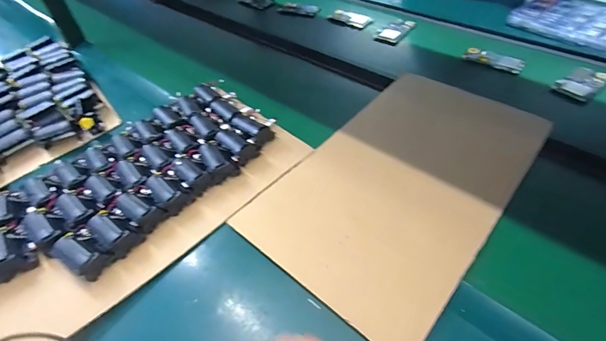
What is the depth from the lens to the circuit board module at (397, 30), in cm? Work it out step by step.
Edge pixels: (379, 41), (412, 21)
Actual size across the view: about 10.5 cm
Size in pixels = sqrt((412 - 379)^2 + (41 - 21)^2) = 39 px
Focal length: about 340 px
Distance from the camera = focal length * actual size / size in pixels = 340 * 10.5 / 39 = 91.5 cm
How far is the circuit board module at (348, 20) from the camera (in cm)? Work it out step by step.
Edge pixels: (332, 13), (368, 24)
Actual size across the view: about 10.9 cm
Size in pixels = sqrt((368 - 332)^2 + (24 - 13)^2) = 38 px
Distance from the camera = focal length * actual size / size in pixels = 340 * 10.9 / 38 = 97.5 cm
